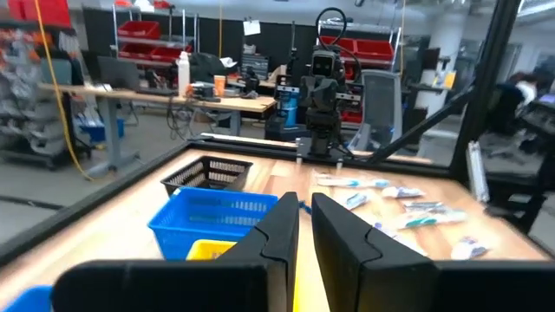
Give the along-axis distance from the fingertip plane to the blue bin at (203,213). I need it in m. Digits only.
0.278
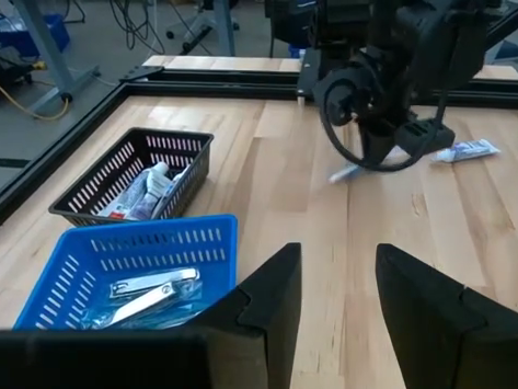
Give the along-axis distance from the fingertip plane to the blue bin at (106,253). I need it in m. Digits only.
0.194
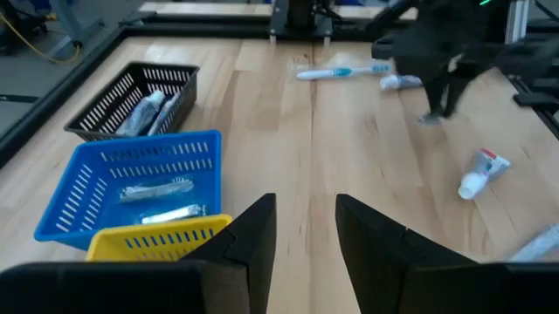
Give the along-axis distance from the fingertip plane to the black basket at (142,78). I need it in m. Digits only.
0.347
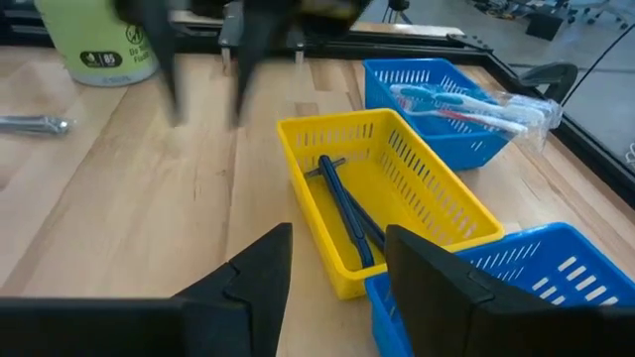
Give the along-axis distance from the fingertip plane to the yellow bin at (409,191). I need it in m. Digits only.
0.160
